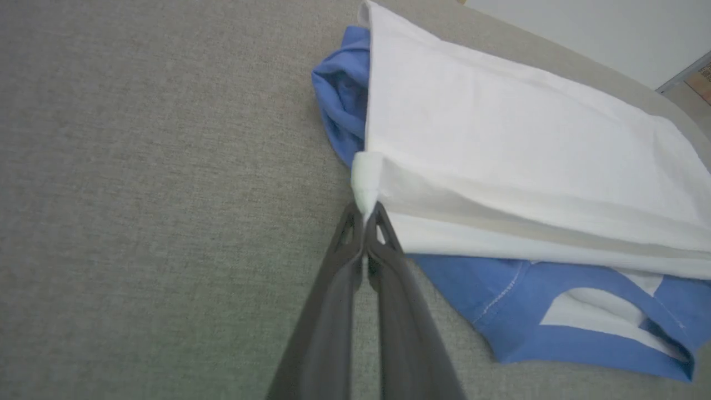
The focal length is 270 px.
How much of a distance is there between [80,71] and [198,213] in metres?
0.12

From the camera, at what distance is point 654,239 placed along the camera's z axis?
0.18 meters

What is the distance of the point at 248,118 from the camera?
0.17 meters

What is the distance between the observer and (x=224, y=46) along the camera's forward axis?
19.3 centimetres

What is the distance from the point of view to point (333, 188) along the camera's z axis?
0.547 ft

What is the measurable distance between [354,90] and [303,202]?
0.09m

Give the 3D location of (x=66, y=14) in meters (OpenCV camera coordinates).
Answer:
(-0.193, -0.118, 0.171)

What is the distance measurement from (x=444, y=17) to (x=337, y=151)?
0.26 meters

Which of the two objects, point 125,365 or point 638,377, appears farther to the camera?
point 638,377

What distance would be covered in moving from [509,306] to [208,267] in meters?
0.17

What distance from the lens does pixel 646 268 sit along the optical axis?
19.1 centimetres

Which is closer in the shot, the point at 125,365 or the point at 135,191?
the point at 125,365

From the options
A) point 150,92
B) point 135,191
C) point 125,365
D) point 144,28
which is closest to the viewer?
point 125,365

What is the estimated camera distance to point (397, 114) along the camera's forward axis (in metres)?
0.16

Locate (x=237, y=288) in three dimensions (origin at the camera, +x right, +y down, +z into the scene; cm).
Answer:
(-5.7, 4.8, 13.4)

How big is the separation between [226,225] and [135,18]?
0.17 meters

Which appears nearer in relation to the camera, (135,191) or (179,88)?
(135,191)

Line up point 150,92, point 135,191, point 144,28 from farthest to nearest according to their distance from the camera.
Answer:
point 144,28, point 150,92, point 135,191

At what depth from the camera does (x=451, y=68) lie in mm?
188

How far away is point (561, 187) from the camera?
0.18 m

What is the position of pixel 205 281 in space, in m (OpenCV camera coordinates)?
(-0.071, 0.044, 0.131)

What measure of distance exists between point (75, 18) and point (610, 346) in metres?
0.42

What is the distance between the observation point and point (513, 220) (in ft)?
0.52
